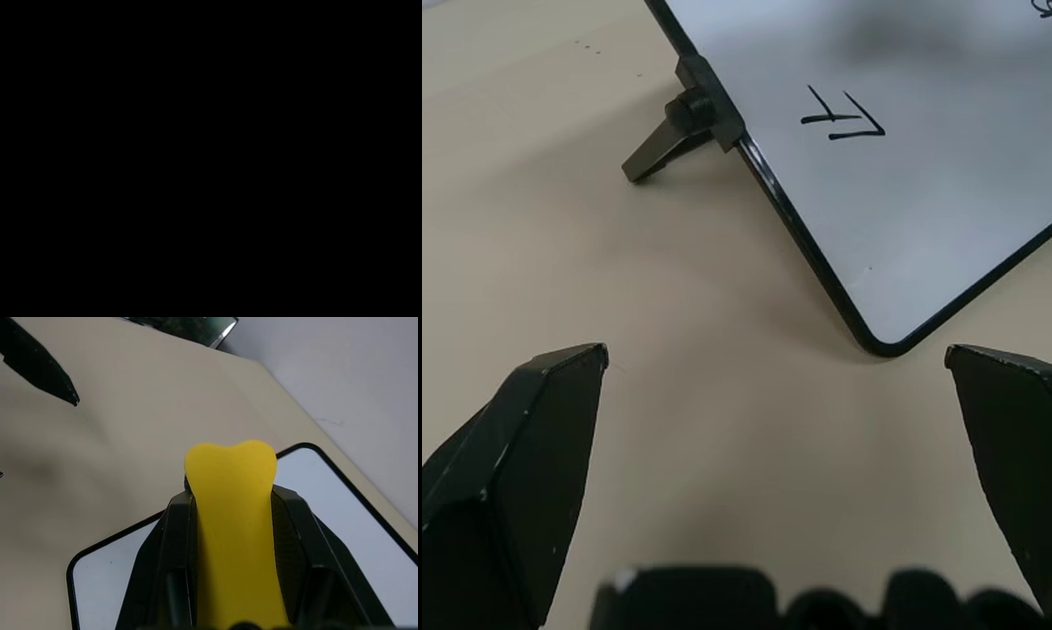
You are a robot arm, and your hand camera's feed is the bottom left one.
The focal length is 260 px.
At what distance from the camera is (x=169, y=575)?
2.39 inches

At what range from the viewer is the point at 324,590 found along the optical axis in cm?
6.2

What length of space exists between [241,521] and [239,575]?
0.017m

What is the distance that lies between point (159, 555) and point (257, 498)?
0.041m

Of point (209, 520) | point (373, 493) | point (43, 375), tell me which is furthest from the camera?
point (373, 493)

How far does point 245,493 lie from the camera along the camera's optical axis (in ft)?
0.300

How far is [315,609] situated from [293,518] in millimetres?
23

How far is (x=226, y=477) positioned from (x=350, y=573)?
1.89 inches

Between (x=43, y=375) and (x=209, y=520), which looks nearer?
(x=209, y=520)

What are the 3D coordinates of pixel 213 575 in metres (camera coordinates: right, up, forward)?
(0.002, -0.033, 0.082)

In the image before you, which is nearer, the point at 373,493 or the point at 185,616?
the point at 185,616

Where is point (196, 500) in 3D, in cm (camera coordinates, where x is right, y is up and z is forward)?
(-0.3, -1.0, 9.1)

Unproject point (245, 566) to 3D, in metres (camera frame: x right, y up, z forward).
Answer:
(0.013, -0.030, 0.083)

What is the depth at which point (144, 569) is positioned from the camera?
0.208 feet

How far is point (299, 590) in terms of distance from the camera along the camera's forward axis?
0.214 ft

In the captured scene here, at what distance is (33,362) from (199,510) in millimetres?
137

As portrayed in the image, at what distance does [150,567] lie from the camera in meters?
0.064

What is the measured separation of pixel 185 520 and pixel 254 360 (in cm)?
76.3

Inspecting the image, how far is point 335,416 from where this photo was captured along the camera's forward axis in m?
0.596

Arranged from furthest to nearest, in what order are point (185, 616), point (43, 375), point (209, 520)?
point (43, 375)
point (209, 520)
point (185, 616)

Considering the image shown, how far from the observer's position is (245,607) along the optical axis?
7.9 cm

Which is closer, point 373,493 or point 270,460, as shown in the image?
point 270,460

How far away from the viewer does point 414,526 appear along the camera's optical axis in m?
0.491
